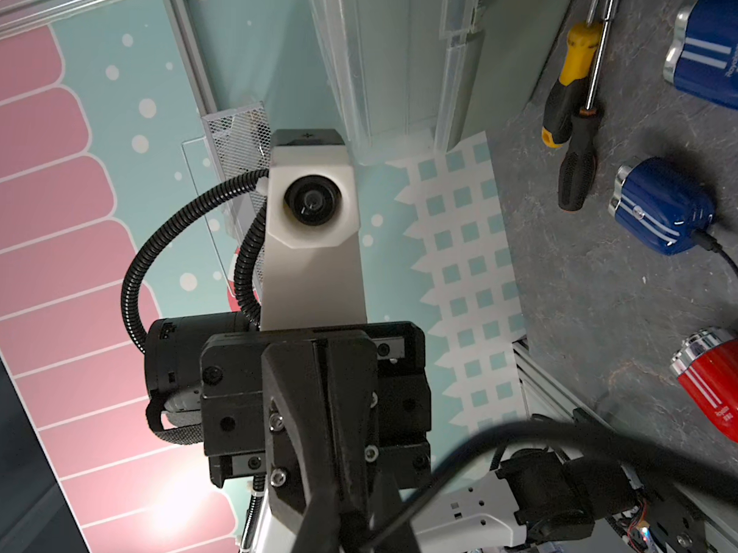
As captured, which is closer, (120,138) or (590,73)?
(590,73)

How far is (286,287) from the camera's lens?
0.590 feet

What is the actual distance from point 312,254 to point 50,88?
76.1 centimetres

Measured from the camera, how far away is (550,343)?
0.630 meters

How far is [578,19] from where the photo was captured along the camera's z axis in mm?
374

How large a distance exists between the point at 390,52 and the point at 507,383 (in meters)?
0.643

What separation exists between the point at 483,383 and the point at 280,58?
666 millimetres

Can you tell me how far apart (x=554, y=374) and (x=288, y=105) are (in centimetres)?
59.6

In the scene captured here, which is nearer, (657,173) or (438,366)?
(657,173)

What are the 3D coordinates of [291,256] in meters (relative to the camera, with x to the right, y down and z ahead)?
(-0.033, -0.008, 0.173)

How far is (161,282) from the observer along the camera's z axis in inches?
28.75

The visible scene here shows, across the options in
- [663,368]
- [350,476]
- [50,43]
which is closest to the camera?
[350,476]

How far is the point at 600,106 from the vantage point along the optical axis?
382 mm

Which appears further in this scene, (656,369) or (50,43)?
(50,43)

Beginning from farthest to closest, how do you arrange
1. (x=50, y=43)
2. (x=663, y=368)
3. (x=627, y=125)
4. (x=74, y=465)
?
(x=74, y=465), (x=50, y=43), (x=663, y=368), (x=627, y=125)

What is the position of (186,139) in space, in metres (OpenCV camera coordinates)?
(-0.311, -0.215, 0.685)

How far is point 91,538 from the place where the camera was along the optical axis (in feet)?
2.674

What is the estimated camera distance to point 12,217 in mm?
698

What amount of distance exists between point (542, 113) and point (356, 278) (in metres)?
0.398

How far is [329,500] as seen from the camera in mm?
84

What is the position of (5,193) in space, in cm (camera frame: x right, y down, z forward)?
(-63.5, -13.4, 69.0)

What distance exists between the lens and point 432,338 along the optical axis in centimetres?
79.0

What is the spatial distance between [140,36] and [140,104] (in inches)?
3.86
